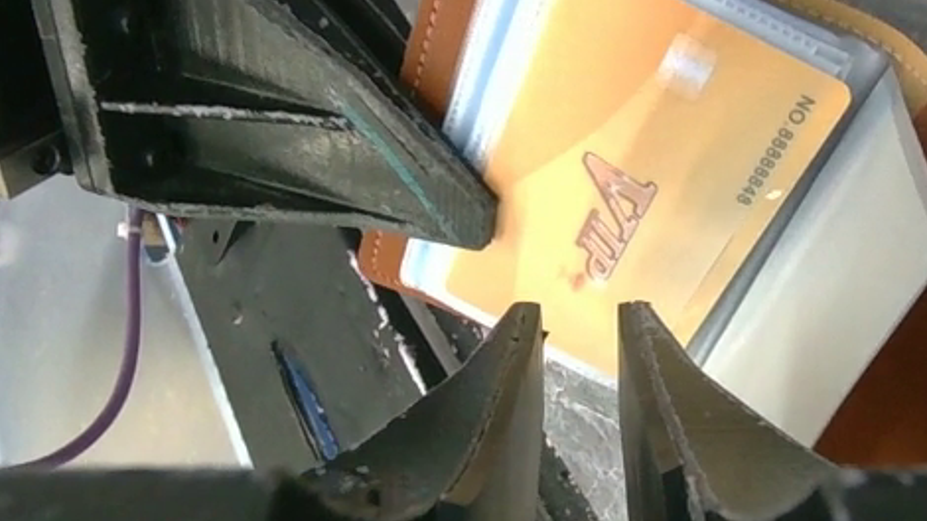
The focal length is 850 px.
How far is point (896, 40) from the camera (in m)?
0.15
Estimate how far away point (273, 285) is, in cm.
36.5
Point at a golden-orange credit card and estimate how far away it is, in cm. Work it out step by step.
Pixel: (669, 123)
Endpoints: (508, 119), (754, 242)
Apparent size = sqrt((754 - 508)^2 + (242 - 119)^2) = 275 px
Actual size: about 5.3 cm
Distance from the camera = focal length * actual size / apparent size = 850 * 5.3 / 275 = 16.4 cm
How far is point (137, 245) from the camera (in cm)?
47.2
